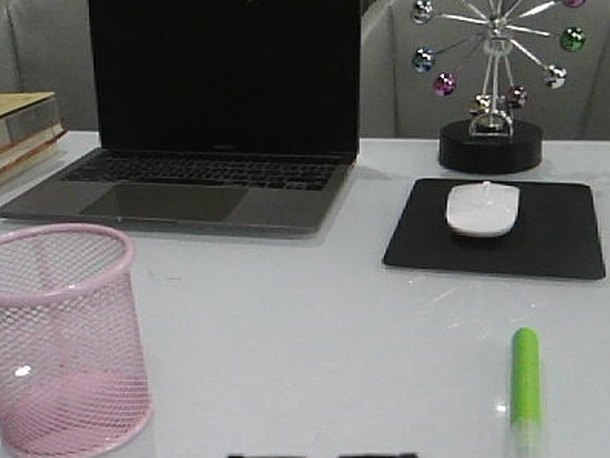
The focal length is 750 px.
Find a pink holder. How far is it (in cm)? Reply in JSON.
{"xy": [46, 295], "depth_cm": 34.3}
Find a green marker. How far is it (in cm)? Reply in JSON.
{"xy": [524, 375], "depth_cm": 41.8}
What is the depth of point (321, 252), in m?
0.610
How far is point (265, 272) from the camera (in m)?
0.583
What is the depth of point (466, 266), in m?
0.570
